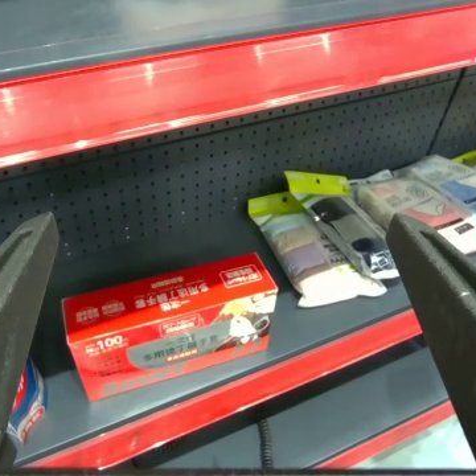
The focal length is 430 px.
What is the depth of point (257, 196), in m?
0.784
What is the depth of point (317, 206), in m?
0.693
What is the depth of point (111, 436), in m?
0.512
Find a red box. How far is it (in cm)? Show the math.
Pixel: (161, 325)
Opposite edges: (71, 351), (274, 301)
Size in pixels = √((274 − 71)² + (351 − 301)²) = 209 px
Actual size ≈ 23.6 cm
Depth = focal length × actual size / size in pixels = 430 × 23.6 / 209 = 48.6 cm
